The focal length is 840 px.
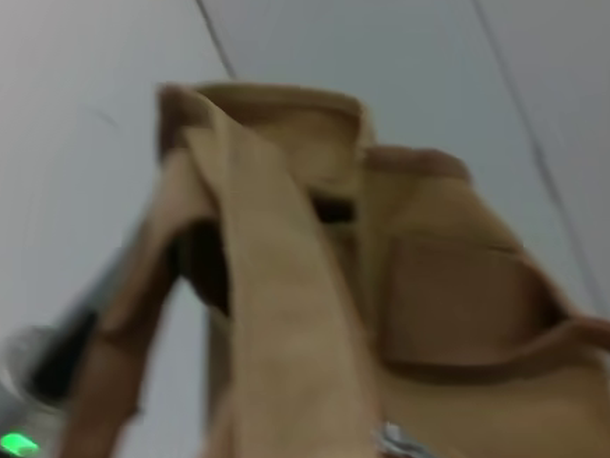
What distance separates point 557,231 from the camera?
0.794 meters

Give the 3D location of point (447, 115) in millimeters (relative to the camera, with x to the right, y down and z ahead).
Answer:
(143, -114, 841)

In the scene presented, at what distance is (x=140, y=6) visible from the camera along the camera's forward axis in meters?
0.999

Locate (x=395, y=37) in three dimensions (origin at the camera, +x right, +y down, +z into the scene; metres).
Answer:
(0.092, -0.195, 0.853)

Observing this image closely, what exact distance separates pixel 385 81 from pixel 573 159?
0.739 feet

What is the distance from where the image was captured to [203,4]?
1.038 metres

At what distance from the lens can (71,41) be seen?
94.7 centimetres

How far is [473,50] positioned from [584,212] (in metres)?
0.182

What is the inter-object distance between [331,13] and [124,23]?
9.75 inches

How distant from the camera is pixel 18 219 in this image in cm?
88.2

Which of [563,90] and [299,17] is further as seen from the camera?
[299,17]

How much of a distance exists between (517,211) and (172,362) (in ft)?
1.353

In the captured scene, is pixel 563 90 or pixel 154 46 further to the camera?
pixel 154 46

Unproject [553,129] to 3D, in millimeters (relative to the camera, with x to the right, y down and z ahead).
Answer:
(224, -90, 752)

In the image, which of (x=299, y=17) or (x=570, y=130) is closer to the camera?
(x=570, y=130)

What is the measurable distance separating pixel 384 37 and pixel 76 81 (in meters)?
0.341

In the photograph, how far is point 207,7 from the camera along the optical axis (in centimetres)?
103.4

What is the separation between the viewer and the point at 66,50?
94.2cm

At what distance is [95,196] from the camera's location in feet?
3.057

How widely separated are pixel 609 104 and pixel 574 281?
188 millimetres

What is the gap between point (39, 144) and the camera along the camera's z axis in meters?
0.908
